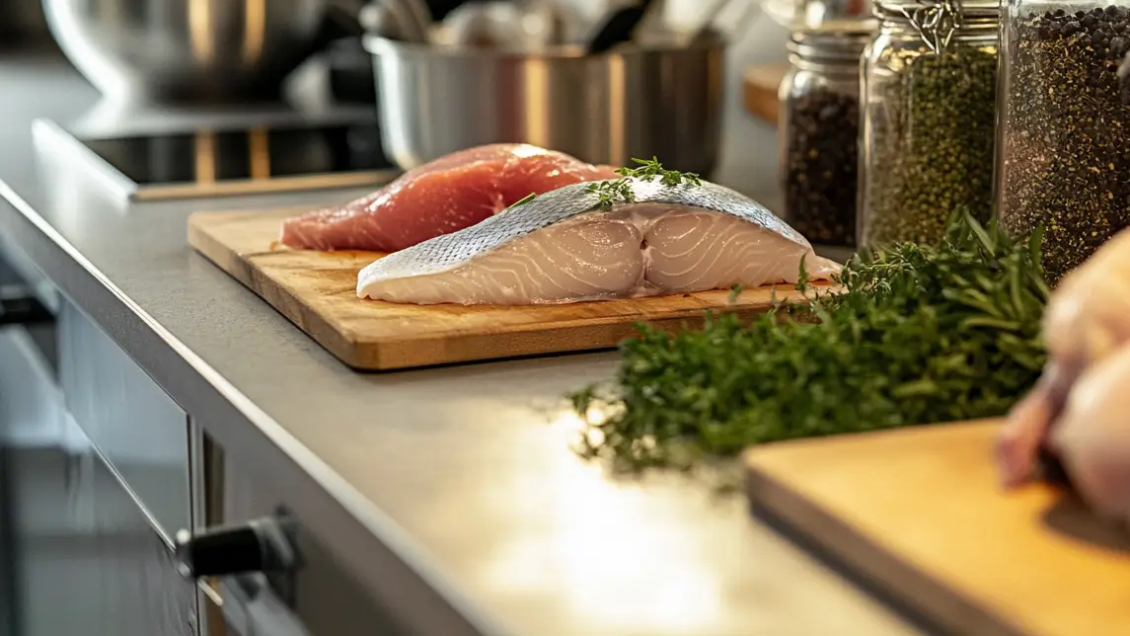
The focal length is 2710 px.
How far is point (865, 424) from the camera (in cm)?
104.6
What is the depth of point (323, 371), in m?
1.20
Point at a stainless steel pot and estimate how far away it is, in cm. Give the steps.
Position in the image: (554, 102)
Opposite edges: (378, 96), (720, 104)
Size in the image = sqrt((720 - 378)^2 + (104 - 96)^2) = 342 px
Real size ≈ 20.8 cm
Depth = focal length * real size / size in the image = 2710 * 20.8 / 342 = 164.8 cm
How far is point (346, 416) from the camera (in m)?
1.13
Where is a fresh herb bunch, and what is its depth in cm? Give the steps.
Position in the image: (833, 357)
Opposite edges: (582, 434), (1048, 294)
Size in the image = sqrt((1048 - 582)^2 + (434 - 294)^2) = 487 px
Real size ≈ 19.5 cm
Depth = focal length * real size / size in the image = 2710 * 19.5 / 487 = 108.5 cm
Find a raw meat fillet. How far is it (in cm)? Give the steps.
Position in the image: (601, 250)
Opposite edges: (362, 270), (800, 234)
Size in the image = sqrt((800 - 362)^2 + (270 - 234)^2) = 439 px
Real size ≈ 20.5 cm
Depth = focal length * real size / size in the image = 2710 * 20.5 / 439 = 126.5 cm
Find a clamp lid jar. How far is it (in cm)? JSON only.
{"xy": [1083, 40], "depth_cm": 122.3}
